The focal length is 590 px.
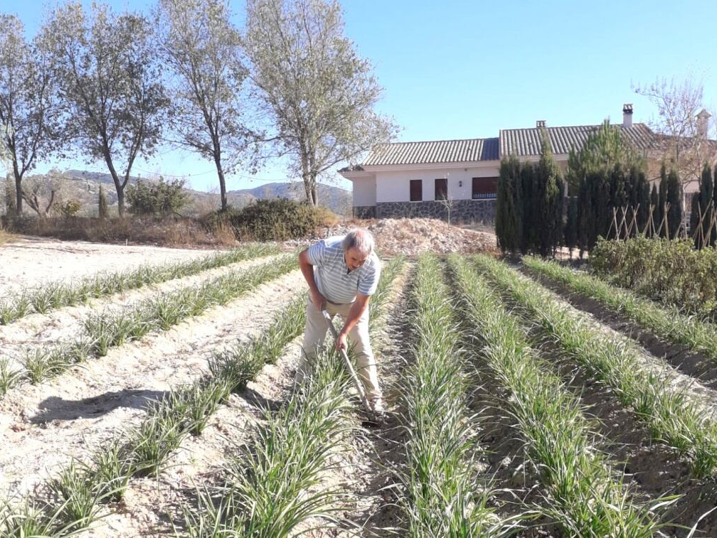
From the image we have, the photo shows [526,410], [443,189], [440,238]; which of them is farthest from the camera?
[443,189]

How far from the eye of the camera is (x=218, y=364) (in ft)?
15.2

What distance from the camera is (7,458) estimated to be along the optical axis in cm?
338

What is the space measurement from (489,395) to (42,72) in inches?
1052

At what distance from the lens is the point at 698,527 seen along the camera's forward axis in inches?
117

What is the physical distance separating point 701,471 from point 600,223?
45.8ft

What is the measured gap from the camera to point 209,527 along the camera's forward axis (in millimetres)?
2492

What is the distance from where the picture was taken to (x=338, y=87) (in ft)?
71.4

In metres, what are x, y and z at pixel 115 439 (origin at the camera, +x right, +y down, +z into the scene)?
(-1.35, 0.94, 3.27)

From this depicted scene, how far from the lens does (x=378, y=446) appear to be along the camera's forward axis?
13.0 ft

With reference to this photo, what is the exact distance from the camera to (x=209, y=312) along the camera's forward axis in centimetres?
742

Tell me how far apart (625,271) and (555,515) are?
902 cm

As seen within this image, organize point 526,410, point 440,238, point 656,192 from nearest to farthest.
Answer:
point 526,410 < point 656,192 < point 440,238

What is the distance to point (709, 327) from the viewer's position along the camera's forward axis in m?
6.34

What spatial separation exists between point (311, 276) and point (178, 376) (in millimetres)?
1626

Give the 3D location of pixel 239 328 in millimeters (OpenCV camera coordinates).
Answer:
(-1450, 729, 7162)

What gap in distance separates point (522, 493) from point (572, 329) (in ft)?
9.26

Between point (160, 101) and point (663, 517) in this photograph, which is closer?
point (663, 517)

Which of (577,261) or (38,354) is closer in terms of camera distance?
(38,354)

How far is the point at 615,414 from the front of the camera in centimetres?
430

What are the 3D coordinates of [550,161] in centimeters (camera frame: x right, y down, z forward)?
(553, -309, 1684)

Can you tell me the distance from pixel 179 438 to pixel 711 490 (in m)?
2.88

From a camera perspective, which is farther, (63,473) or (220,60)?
(220,60)
